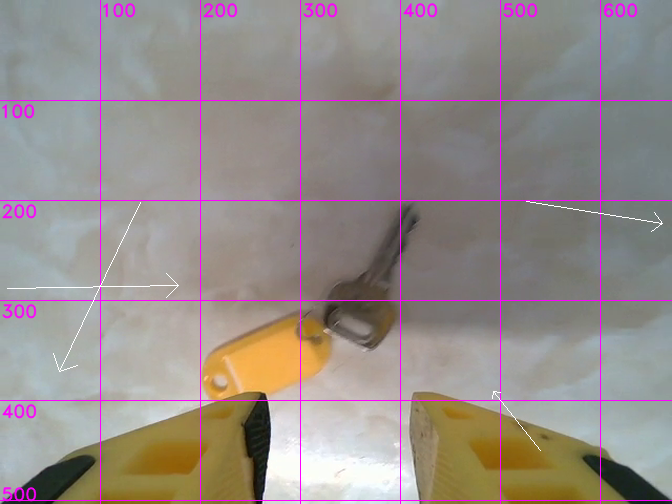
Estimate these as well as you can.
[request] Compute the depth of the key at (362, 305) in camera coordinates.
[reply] 0.146 m
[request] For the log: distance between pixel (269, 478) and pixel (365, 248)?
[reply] 0.091 m
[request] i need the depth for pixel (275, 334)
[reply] 0.145 m
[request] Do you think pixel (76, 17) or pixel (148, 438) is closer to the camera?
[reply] Pixel (148, 438)
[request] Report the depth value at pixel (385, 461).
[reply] 0.147 m
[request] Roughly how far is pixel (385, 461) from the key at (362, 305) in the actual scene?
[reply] 0.057 m
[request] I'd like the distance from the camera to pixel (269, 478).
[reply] 0.150 m
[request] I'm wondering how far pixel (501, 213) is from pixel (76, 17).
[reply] 0.168 m
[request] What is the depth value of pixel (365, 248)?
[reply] 0.146 m
